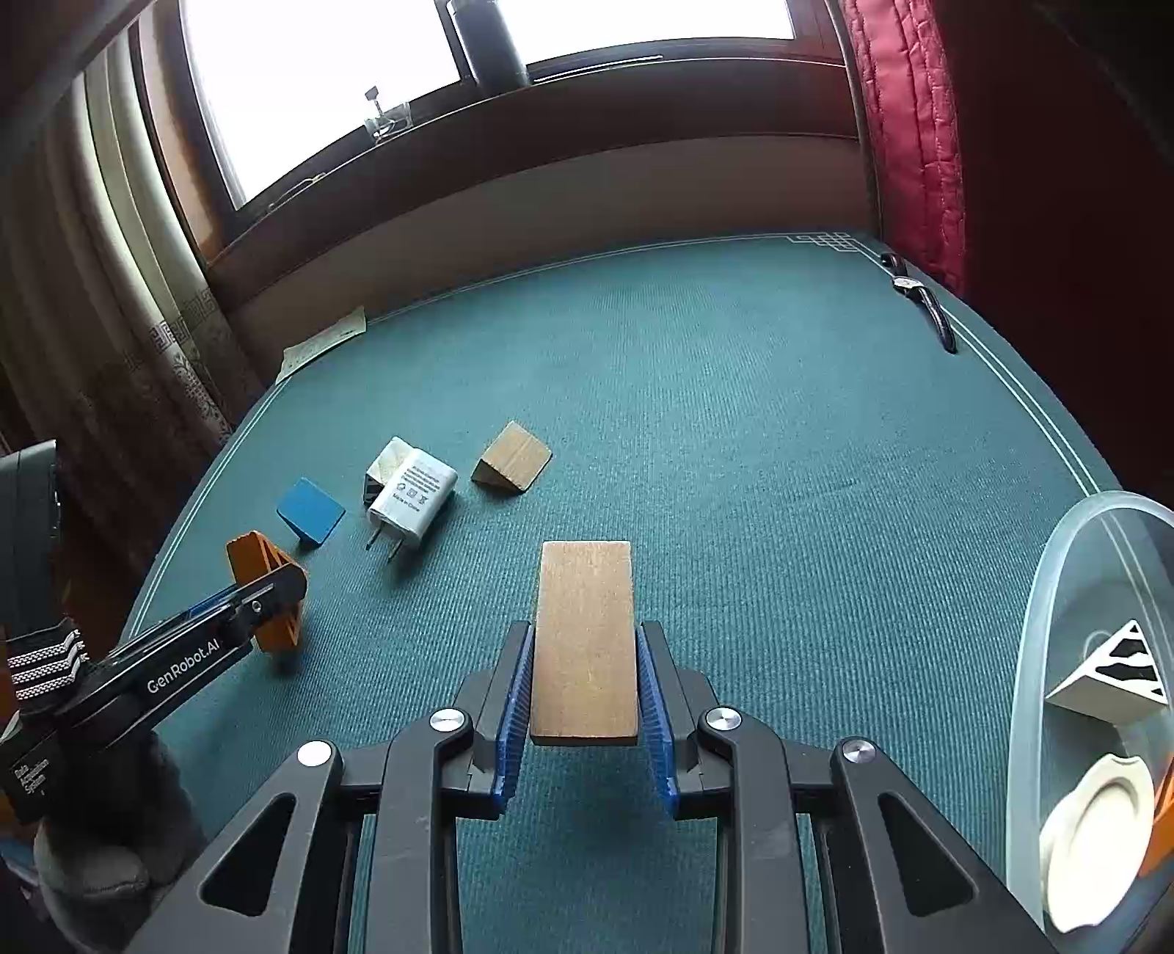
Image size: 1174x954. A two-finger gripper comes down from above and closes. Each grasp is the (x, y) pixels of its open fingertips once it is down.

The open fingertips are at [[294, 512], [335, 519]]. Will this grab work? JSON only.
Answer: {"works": false, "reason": "slips"}

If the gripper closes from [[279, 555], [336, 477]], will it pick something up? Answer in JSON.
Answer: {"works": true}

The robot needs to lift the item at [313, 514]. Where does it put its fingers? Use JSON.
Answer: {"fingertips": [[287, 542], [340, 489]]}

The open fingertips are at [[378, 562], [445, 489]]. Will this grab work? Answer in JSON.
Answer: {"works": false, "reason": "finger_hits_object"}

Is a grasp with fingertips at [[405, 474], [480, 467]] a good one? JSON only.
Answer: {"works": false, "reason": "slips"}

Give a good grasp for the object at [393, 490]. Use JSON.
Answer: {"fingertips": [[370, 586], [460, 460]]}

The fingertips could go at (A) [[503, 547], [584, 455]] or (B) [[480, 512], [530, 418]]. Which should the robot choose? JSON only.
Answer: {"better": "B", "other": "misses"}

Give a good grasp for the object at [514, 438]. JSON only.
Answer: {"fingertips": [[497, 506], [530, 423]]}

